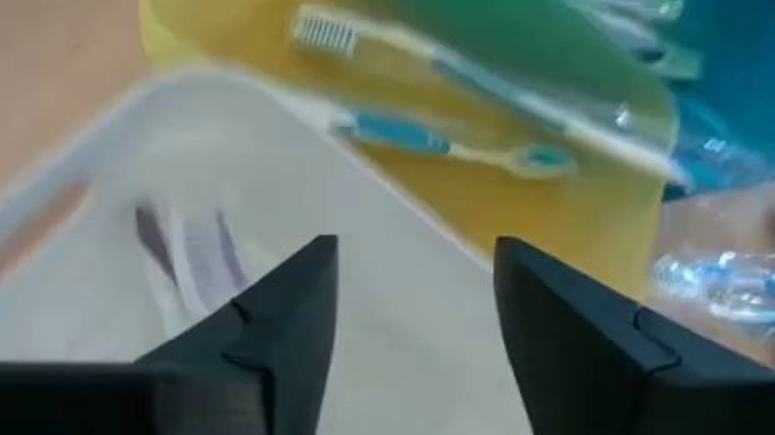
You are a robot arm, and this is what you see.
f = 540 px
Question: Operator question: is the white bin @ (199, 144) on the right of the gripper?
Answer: no

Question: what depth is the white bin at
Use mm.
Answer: Estimated at 150 millimeters.

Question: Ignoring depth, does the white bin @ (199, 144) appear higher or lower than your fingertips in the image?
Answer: The white bin @ (199, 144) is higher in the image.

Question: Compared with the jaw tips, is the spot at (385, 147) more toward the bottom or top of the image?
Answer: The spot at (385, 147) is closer to the top edge than the jaw tips.

